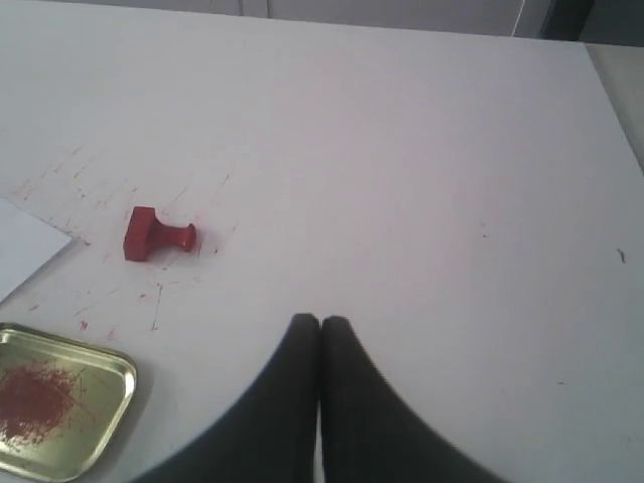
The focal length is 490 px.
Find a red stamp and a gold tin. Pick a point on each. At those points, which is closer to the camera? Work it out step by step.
Red stamp: at (156, 235), depth ≈ 40.3 cm
Gold tin: at (50, 397), depth ≈ 32.9 cm
Compare the depths: 32.9 < 40.3
Closer: gold tin
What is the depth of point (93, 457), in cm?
30.4
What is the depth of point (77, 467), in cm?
30.2
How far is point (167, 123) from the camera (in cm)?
50.9
